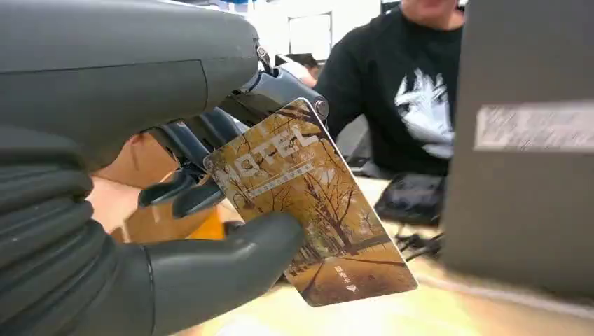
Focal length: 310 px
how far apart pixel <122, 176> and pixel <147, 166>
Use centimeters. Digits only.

4.1

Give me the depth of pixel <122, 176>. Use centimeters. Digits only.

35.4

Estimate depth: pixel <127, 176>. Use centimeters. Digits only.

35.1

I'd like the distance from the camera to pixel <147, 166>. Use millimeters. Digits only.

340

